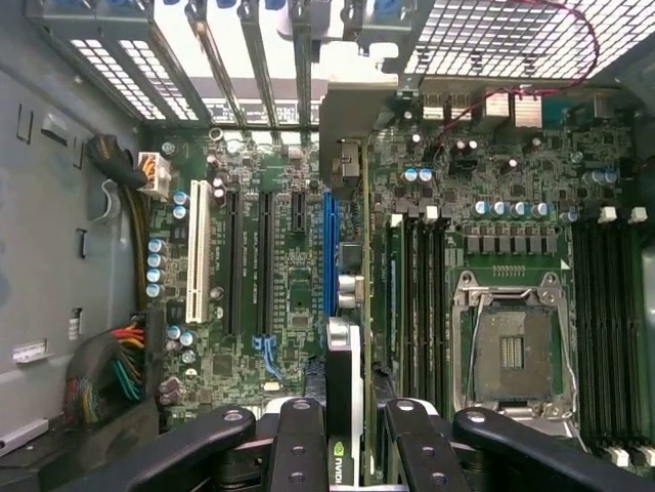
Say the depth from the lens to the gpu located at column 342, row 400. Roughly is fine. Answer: 12 centimeters
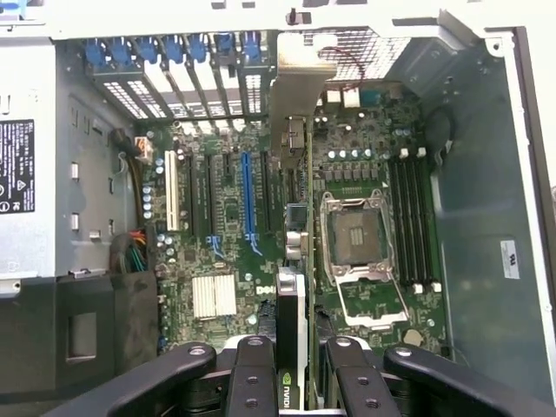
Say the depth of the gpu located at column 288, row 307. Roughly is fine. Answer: 13 centimeters
